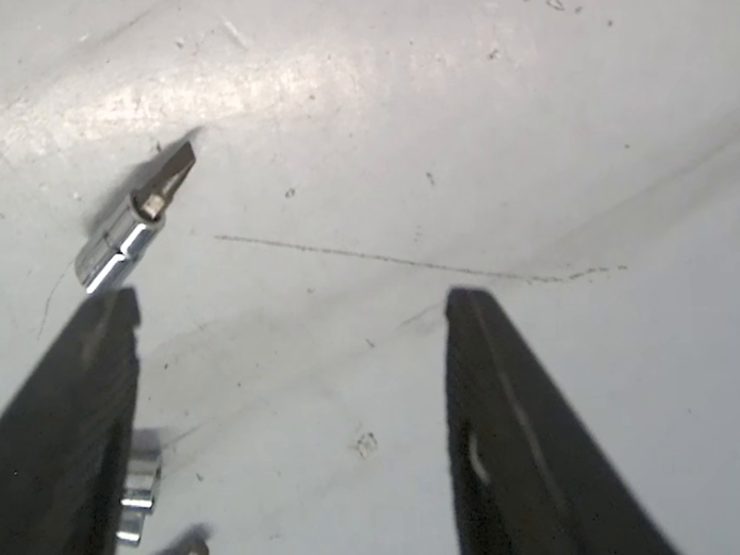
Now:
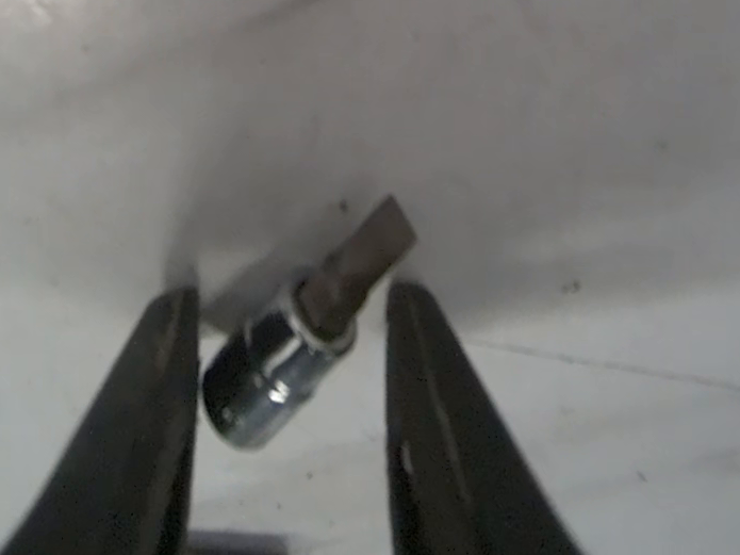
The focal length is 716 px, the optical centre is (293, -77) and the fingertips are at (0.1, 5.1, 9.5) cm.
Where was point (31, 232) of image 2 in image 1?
out of view
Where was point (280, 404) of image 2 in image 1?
[123, 261]
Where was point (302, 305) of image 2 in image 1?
[138, 205]
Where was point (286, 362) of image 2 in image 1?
[130, 239]
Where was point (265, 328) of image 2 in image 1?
[117, 222]
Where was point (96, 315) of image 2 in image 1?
[29, 240]
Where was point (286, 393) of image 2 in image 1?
[128, 255]
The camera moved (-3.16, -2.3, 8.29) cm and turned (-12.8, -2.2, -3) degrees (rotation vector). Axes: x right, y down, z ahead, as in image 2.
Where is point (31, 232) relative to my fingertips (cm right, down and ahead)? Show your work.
Same point in image 1: out of view, so can't triangulate
Depth ≈ 9.0 cm
Right of the camera ≈ -3.3 cm
Down from the camera ≈ 3.6 cm
Offset = (right, down, depth) - fingertips = (-3.3, 3.6, 9.0) - (0.1, 5.1, 9.5) = (-3.4, -1.5, -0.5) cm
Is that point where the fingertips would close? maybe
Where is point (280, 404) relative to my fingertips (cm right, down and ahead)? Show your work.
Same point in image 1: (123, 261)
Lens distortion: small
Corrected for the turn = (123, 261) rotated by (12.8, 2.2, 3) degrees = (151, 72)
Parallax in y = 72 - 404 = -332 px
Pixels from centre = 72 - (-77) = 149 px
Depth = (focal length · move down - pixels from centre · move ahead) / parallax = (716 · (-2.3) - 149 · 8.29) / (-332) = (-1646.8 - 1235.21) / (-332) = -2882.01 / (-332) = 8.7 cm
Right of the camera ≈ -0.2 cm
Down from the camera ≈ 5.5 cm
Offset = (right, down, depth) - fingertips = (-0.2, 5.5, 8.7) - (0.1, 5.1, 9.5) = (-0.3, 0.4, -0.8) cm
Is that point where the fingertips would close? yes
